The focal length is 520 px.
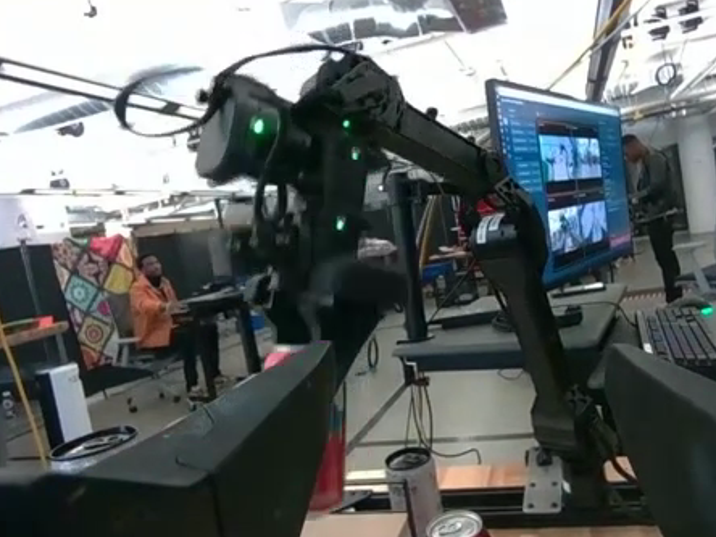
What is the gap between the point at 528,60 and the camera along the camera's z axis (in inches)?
179.56

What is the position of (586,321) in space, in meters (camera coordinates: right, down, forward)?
(0.491, 0.115, 1.070)

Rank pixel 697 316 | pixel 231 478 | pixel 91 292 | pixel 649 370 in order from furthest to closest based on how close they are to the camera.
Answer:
pixel 91 292, pixel 697 316, pixel 649 370, pixel 231 478

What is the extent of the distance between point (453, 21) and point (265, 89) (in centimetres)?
414.5

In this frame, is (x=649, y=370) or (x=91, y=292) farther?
(x=91, y=292)

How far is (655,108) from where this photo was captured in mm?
4594

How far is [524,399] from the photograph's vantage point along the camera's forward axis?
11.092ft

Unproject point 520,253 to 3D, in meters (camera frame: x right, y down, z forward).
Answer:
(0.179, -0.016, 0.559)

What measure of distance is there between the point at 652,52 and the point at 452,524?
17.521ft

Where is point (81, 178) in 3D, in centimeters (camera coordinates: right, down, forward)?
(-266.5, -87.8, 544.2)

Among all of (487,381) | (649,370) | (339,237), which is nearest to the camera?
(649,370)

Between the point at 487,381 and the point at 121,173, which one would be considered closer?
the point at 487,381

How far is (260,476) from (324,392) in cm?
2.7

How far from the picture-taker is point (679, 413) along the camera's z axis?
0.074 metres

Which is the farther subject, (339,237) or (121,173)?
(121,173)

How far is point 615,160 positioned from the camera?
4.544 feet

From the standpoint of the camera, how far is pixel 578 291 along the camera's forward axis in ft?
4.481

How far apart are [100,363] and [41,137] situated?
7.221ft

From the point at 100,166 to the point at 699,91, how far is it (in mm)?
5797

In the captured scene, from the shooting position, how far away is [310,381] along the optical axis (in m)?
0.089

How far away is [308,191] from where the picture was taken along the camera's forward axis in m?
0.410

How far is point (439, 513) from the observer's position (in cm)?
56.5

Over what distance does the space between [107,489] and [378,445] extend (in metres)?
3.248
